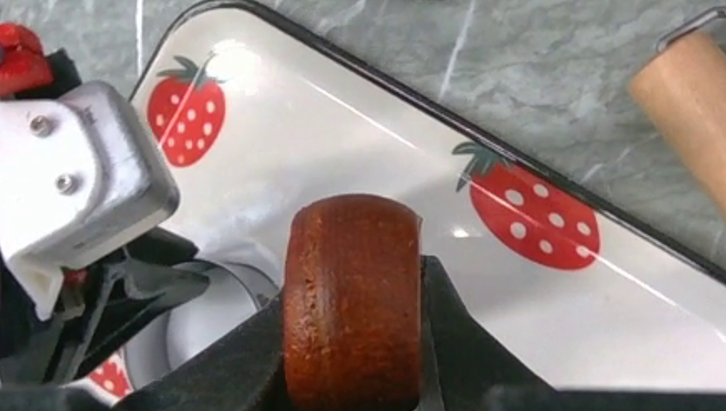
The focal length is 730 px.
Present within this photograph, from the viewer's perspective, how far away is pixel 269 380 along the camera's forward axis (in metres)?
0.08

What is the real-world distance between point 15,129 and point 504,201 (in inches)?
8.34

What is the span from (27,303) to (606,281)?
0.23 meters

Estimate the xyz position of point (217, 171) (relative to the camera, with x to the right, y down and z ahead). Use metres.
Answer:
(-0.078, -0.019, 0.399)

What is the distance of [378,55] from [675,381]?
0.685ft

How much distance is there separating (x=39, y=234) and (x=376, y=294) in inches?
5.64

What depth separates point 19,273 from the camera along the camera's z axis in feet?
0.69

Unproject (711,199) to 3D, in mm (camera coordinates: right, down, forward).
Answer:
(144, -2, 291)

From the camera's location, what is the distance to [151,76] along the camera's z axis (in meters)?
0.42

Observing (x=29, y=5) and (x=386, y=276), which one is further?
(x=29, y=5)

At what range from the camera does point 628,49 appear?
32.5 cm

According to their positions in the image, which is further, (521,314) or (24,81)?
(521,314)

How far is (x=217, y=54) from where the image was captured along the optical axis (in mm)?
406

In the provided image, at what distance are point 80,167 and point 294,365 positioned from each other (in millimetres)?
134

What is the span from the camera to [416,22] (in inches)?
14.35

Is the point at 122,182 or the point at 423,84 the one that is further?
the point at 423,84

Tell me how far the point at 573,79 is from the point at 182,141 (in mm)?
214

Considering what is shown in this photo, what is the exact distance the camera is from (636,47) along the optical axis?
32.4 cm

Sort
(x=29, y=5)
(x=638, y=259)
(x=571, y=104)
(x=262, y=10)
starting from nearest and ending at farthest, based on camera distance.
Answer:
(x=638, y=259) < (x=571, y=104) < (x=262, y=10) < (x=29, y=5)

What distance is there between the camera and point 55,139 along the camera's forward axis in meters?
0.20

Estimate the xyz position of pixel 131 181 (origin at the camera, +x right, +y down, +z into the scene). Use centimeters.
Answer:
(-6.3, -0.7, 20.0)

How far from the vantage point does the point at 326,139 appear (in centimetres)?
37.6

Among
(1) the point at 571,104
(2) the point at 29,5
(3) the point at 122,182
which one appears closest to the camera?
(3) the point at 122,182
